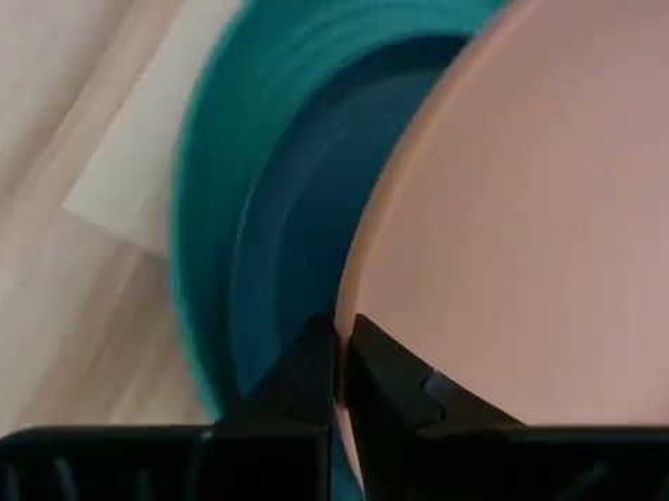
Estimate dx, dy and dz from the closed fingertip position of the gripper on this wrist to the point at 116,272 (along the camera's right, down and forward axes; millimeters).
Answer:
(-91, -10, 67)

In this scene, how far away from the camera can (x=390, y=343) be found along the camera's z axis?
0.290 ft

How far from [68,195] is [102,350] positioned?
63mm

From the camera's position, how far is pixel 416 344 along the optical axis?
0.119 meters

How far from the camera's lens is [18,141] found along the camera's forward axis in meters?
0.164

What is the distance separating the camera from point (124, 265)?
0.179 meters

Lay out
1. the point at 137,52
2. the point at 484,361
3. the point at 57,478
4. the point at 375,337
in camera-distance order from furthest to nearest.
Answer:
the point at 137,52
the point at 484,361
the point at 375,337
the point at 57,478

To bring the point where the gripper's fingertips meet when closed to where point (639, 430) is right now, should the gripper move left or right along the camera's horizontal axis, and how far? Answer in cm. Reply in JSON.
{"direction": "right", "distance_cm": 2.2}

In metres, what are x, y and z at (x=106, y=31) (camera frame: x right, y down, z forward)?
(-0.095, -0.092, 0.181)

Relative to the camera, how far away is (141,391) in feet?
0.568

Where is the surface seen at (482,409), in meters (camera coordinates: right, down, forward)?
(0.021, 0.022, 0.064)

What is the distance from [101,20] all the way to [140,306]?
120 millimetres

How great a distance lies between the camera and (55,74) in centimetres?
17.1

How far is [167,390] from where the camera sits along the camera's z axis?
0.582 ft

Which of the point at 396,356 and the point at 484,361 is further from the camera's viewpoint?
the point at 484,361

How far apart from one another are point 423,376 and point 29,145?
0.565 ft

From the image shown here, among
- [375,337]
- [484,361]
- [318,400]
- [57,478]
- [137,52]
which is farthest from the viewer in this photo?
[137,52]

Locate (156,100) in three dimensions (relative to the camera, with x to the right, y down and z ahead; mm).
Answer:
(-75, -63, 184)

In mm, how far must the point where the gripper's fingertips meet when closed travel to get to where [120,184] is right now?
124

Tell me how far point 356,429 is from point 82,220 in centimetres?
14.2

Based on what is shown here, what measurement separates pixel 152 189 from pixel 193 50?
0.064 metres

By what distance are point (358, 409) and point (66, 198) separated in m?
0.148

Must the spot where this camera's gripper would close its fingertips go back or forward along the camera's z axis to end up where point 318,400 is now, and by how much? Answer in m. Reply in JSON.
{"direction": "back", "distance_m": 0.045}

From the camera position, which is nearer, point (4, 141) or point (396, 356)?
point (396, 356)

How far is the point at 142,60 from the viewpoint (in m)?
0.187

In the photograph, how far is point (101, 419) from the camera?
0.165 metres

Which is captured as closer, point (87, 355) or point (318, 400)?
point (318, 400)
